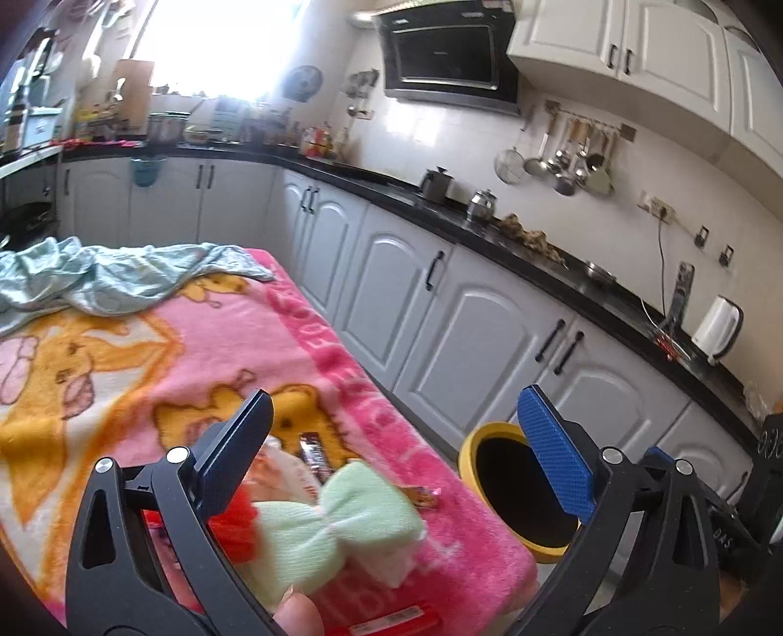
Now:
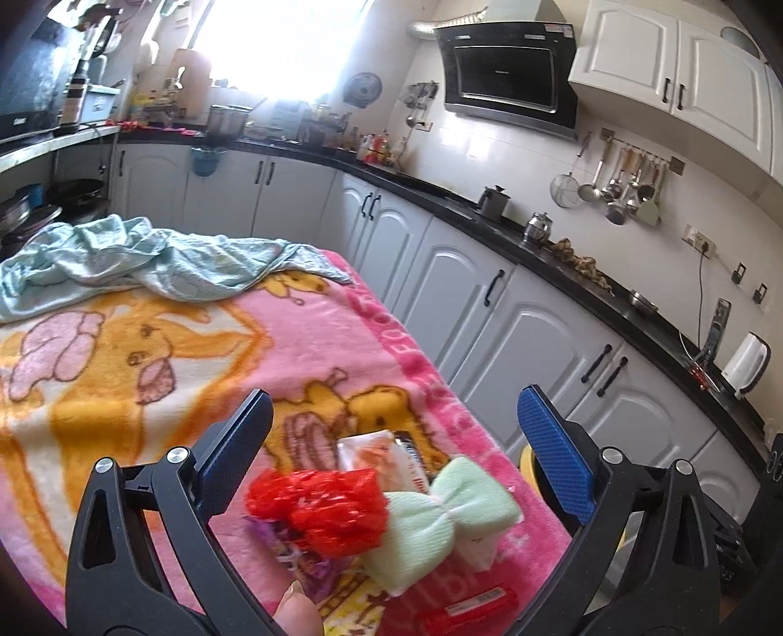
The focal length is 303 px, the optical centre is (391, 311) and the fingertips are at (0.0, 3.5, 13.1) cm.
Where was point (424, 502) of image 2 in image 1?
[302, 514]
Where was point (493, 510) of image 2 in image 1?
[384, 525]
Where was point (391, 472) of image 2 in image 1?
[276, 479]
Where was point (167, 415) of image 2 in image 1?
[84, 428]
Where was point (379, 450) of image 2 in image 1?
[260, 456]
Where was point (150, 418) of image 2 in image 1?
[71, 431]
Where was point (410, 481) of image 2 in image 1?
[301, 488]
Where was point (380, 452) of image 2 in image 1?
[262, 459]
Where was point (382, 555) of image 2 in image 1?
[259, 569]
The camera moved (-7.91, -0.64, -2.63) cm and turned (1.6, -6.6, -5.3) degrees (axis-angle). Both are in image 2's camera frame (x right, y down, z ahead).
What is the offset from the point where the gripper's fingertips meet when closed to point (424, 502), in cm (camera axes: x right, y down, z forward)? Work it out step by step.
Same point in image 1: (302, 514)
Lens distortion: too large to triangulate
Depth by eye ≈ 19.6 cm
Right of the camera ≈ 2.5 cm
Down from the camera ≈ 14.6 cm
Offset = (right, down, depth) - fingertips = (2.5, 14.6, 19.6) - (0.0, 3.5, 13.1) = (2.5, 11.1, 6.5) cm
Between the fingers? no
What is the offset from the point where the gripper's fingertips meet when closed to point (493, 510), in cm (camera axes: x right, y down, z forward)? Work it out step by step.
Same point in image 1: (384, 525)
Lens distortion: too large to triangulate
Depth by eye ≈ 18.9 cm
Right of the camera ≈ 8.0 cm
Down from the camera ≈ 15.5 cm
Offset = (right, down, depth) - fingertips = (8.0, 15.5, 18.9) - (0.0, 3.5, 13.1) = (8.0, 12.0, 5.8) cm
Between the fingers? no
